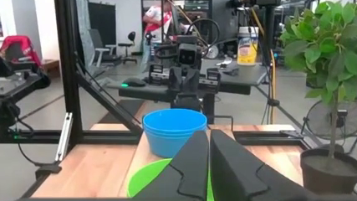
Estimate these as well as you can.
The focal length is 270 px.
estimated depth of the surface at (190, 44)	0.71 m
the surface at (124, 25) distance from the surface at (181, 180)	5.69 m
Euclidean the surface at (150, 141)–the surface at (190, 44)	0.32 m
